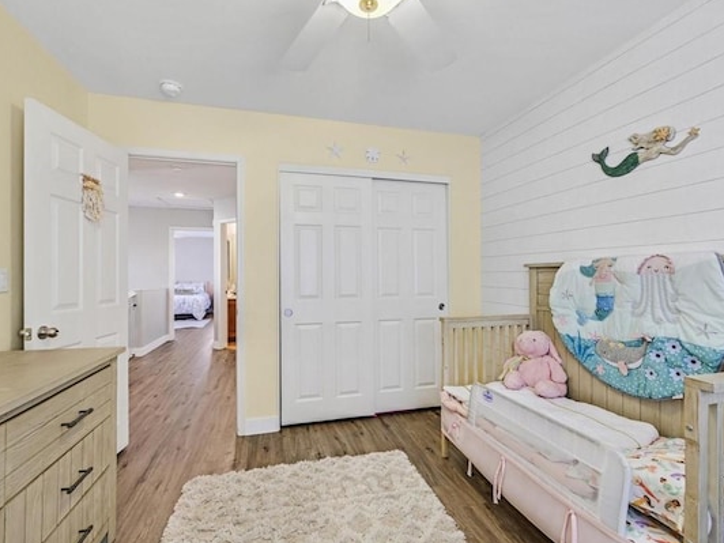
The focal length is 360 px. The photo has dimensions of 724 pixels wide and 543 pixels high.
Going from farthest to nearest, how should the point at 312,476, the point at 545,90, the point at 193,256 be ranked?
the point at 193,256 → the point at 545,90 → the point at 312,476

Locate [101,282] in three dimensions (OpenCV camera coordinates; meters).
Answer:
(-1.56, 0.07, 2.10)

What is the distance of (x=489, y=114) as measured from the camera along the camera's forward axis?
2832 millimetres

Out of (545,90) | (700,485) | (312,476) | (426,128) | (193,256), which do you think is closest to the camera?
(700,485)

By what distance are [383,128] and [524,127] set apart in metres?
1.10

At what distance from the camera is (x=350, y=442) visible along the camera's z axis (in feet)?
8.18

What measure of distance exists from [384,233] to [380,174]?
492 mm

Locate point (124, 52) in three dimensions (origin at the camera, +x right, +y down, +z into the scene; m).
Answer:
(-1.33, -1.22, 1.97)

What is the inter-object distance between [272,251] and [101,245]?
108 cm

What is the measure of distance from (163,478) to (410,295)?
7.04 ft

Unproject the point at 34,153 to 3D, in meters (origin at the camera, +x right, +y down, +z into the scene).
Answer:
(-1.53, -0.55, 1.64)

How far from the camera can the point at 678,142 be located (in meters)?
1.73

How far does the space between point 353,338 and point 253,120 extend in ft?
6.15

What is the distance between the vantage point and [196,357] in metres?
5.05

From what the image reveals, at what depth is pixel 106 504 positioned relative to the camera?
146cm

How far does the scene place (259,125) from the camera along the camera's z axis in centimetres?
272

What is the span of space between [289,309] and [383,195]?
124 cm

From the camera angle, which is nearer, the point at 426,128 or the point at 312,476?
the point at 312,476

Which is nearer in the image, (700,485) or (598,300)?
(700,485)

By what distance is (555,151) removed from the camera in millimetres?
2446

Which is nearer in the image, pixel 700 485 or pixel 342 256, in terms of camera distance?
pixel 700 485

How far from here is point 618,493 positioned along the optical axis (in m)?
1.18

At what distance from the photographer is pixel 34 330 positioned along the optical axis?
1614 millimetres
